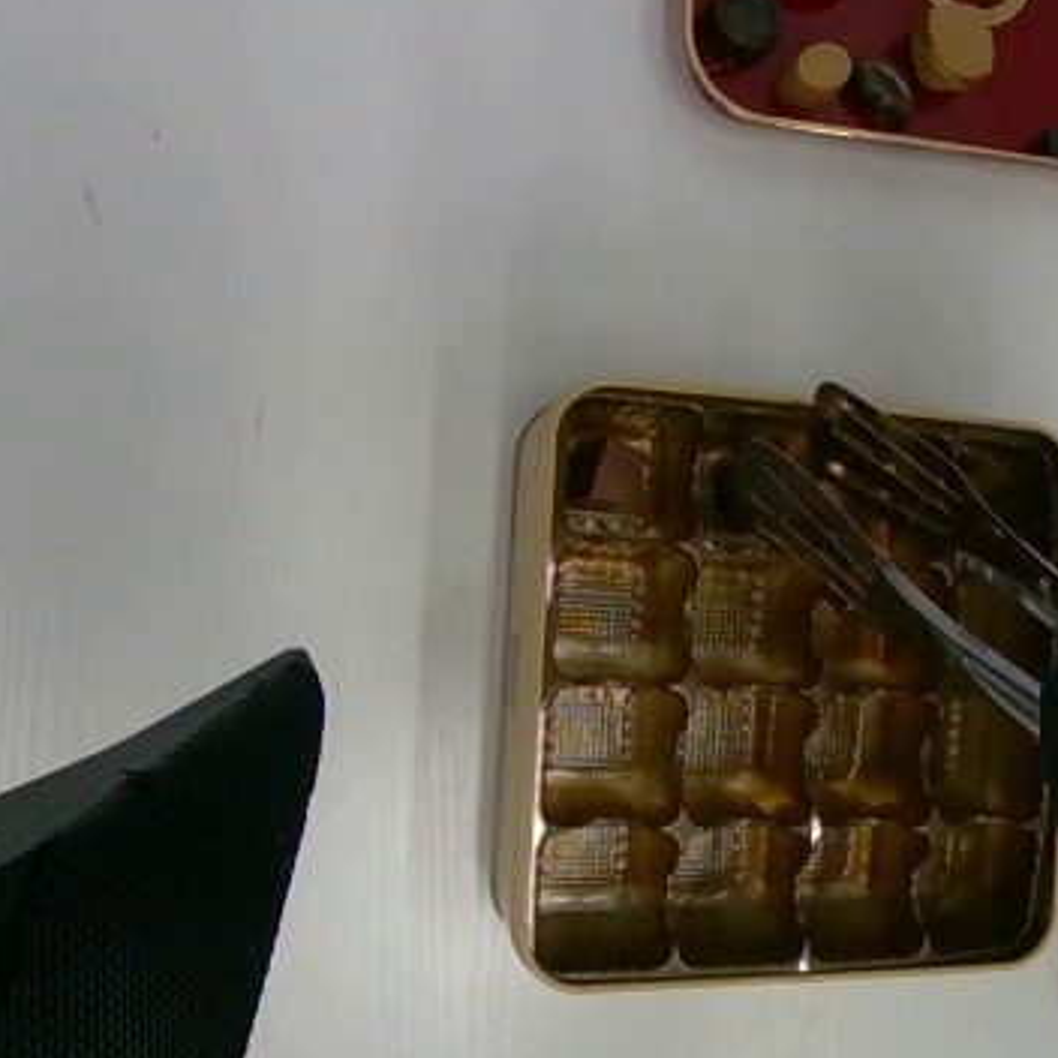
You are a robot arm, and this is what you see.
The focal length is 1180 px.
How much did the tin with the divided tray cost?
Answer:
Can't tell from the photo.
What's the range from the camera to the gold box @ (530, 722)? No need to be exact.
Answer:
349 mm
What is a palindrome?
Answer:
A palindrome is a word or phrase that reads the same forwards and backwards, such as "level".
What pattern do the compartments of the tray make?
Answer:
They form a grid of roughly square hollows in rows and columns.
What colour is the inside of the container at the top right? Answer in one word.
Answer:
Red
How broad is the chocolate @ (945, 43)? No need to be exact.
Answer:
30 mm
